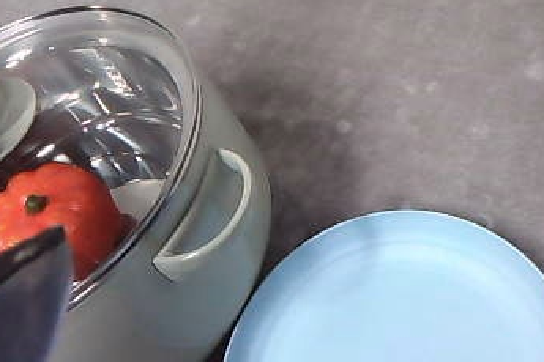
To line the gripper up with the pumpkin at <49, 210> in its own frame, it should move 15.7 cm to the left and 13.2 cm down.
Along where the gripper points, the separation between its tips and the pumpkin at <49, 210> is 24.9 cm.
